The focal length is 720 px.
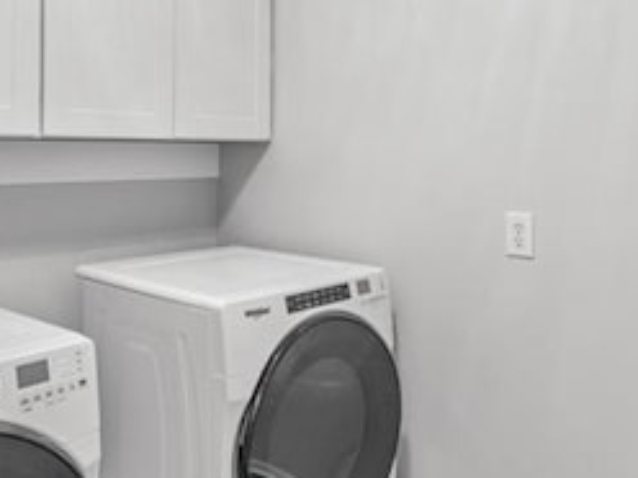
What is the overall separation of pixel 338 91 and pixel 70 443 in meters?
1.35

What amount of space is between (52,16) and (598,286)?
1.54m

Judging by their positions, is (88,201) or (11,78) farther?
(88,201)

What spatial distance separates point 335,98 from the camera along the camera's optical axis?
7.51ft

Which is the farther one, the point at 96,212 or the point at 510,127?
the point at 96,212

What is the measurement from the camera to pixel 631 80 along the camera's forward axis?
1.71 m

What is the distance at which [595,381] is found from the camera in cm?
185

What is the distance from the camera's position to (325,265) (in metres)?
2.11

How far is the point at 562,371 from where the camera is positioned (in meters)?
1.91

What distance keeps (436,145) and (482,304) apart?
464 mm

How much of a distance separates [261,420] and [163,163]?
108cm

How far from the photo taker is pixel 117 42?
77.1 inches

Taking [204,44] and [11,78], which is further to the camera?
[204,44]

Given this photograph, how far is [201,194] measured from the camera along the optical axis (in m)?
2.66

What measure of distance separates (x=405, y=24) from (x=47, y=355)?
136cm

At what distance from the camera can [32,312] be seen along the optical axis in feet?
7.00

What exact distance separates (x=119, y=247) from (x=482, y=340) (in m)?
1.17

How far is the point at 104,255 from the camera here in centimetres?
231

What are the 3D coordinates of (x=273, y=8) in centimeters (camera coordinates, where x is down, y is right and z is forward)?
(-81, -16, 243)

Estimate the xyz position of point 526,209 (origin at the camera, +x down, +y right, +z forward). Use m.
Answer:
(-0.09, 0.54, 1.92)

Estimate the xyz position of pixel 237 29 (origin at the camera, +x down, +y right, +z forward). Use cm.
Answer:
(-70, -27, 231)
